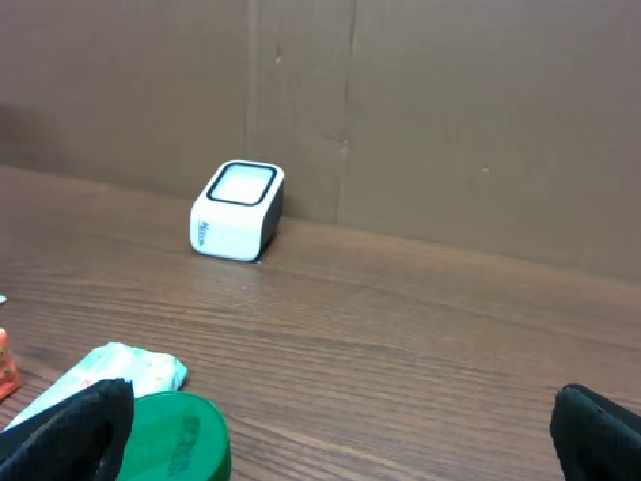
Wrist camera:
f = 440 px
how much left or right till im lined up with the green-lidded jar seen at 177,450
[cm] Answer in JSON. Positive means right.

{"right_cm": -7.5}

Advance the TCP 11 centimeters along its approach direction: would it remain short of the green-lidded jar seen at 177,450? Answer in JSON.

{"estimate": false}

